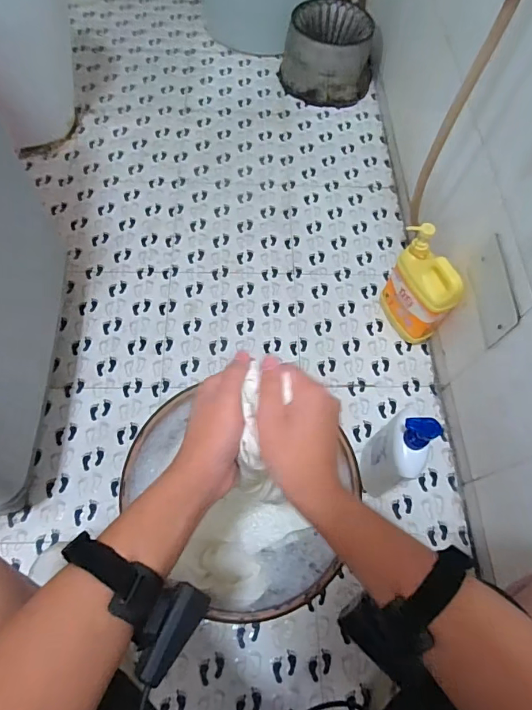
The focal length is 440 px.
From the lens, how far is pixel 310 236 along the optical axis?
1155mm

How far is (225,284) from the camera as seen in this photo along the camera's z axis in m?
1.075

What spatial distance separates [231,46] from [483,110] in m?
1.110

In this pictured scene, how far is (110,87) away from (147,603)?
1.511 meters

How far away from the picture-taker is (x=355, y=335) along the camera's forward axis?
3.375 feet

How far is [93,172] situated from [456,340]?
103.9cm

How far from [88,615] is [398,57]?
143.2cm

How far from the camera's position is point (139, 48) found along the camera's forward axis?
57.95 inches

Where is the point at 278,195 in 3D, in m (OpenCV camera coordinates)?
(0.034, -0.436, 1.213)

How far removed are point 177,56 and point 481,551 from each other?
1.638 m

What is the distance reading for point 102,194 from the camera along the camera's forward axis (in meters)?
1.186

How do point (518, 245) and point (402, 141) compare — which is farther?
point (402, 141)

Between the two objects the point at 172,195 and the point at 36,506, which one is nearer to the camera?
the point at 36,506

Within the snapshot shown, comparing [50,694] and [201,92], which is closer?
[50,694]

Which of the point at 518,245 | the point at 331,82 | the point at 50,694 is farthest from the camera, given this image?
the point at 331,82

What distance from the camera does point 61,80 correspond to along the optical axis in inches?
46.53

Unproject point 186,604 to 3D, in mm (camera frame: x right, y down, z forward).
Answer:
(-62, 193, 336)

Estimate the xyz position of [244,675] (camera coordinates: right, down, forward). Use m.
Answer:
(-0.036, 0.534, 0.722)

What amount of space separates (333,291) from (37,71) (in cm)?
92.7

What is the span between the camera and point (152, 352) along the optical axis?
0.979 m

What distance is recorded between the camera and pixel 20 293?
27.48 inches

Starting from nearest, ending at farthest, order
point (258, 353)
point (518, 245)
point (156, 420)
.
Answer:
point (156, 420)
point (518, 245)
point (258, 353)

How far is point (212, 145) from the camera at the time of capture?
1.286 meters
